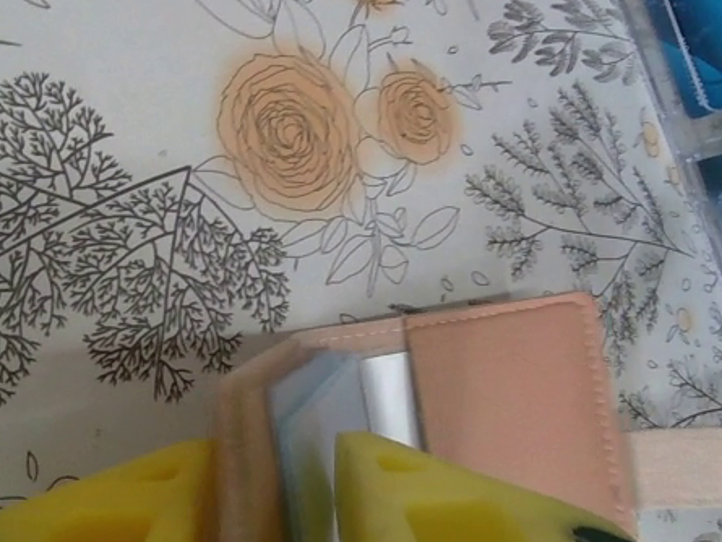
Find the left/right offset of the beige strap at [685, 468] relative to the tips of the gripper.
11.3 centimeters right
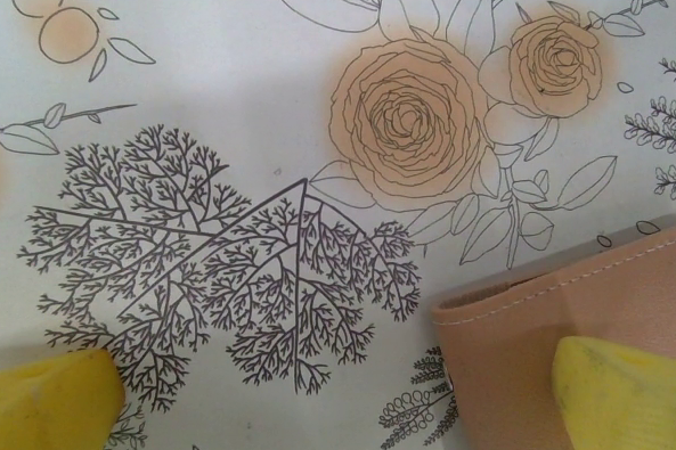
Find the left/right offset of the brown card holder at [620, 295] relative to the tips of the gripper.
6.6 centimeters right
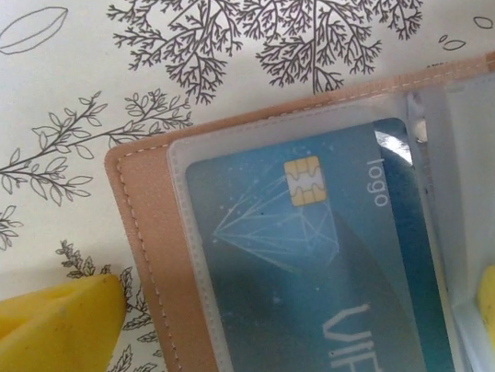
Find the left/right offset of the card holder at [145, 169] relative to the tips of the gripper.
3.9 centimeters left
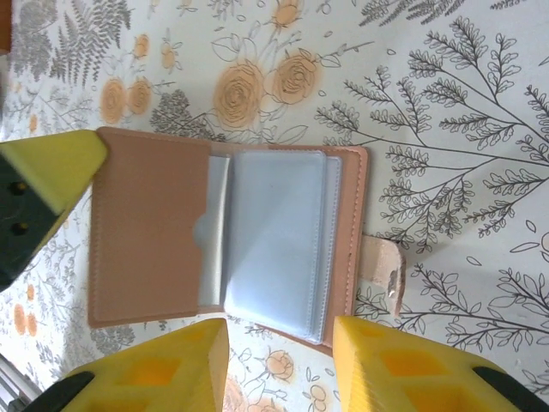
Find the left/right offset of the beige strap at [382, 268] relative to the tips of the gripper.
4.8 centimeters right
